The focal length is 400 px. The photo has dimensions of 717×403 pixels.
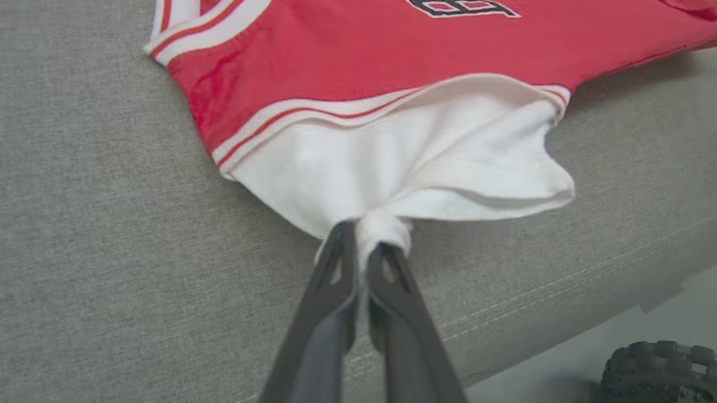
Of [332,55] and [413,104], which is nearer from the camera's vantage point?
[413,104]

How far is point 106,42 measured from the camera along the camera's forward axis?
0.19 meters

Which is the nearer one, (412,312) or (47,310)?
(412,312)

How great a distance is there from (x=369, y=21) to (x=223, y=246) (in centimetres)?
14.9

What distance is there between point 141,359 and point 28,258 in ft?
0.19

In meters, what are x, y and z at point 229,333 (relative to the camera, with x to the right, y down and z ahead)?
(-0.053, 0.055, 0.163)

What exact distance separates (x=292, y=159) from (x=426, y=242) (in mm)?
89

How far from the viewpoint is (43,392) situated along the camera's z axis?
5.42 inches

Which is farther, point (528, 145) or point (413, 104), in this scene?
point (413, 104)

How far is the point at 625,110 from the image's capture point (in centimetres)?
27.9

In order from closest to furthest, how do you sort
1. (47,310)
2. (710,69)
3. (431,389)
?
1. (431,389)
2. (47,310)
3. (710,69)

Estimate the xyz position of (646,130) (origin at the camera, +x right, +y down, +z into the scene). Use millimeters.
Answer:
(199, -49, 279)

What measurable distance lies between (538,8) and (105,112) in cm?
28.0

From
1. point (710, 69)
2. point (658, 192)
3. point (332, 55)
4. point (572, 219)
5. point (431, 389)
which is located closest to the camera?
point (431, 389)

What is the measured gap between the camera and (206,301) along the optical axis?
0.16 m

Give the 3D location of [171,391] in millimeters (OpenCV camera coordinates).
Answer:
(-73, 74, 151)

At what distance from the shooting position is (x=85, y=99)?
177mm

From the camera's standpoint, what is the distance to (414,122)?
0.16 meters

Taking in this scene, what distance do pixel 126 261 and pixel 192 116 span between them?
0.07 meters

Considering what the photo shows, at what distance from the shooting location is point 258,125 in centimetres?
16.3

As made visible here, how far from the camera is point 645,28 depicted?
296 millimetres

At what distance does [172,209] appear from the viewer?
17.1cm

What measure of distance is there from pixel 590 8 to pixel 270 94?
0.860 feet
